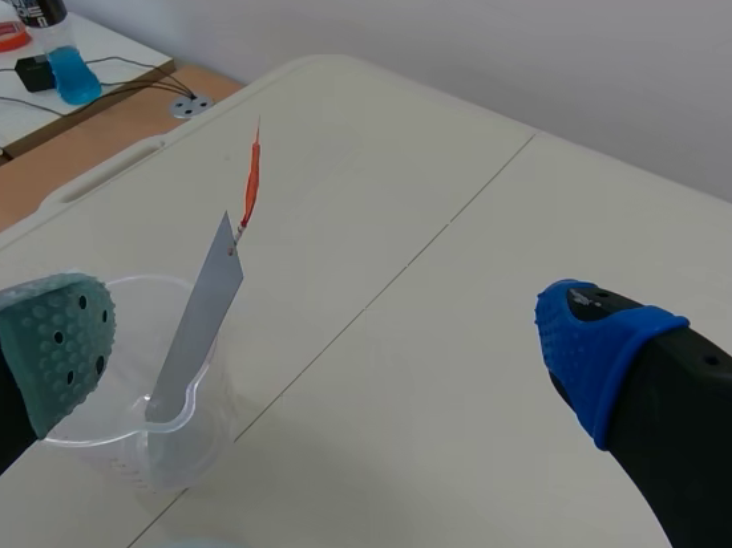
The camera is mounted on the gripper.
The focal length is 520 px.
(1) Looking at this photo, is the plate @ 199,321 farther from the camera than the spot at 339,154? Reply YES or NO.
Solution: NO
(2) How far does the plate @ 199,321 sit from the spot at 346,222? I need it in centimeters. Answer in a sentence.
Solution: The segment joining the spot at 346,222 and the plate @ 199,321 has a length of 19.3 centimetres.
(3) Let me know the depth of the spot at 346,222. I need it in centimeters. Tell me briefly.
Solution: The camera depth at the spot at 346,222 is 41.3 centimetres.
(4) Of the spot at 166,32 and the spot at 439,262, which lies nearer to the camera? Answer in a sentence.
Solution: In the comparison between the spot at 166,32 and the spot at 439,262, the closer to the camera is the spot at 439,262.
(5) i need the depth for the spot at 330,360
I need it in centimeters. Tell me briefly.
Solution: The camera depth at the spot at 330,360 is 33.3 centimetres.
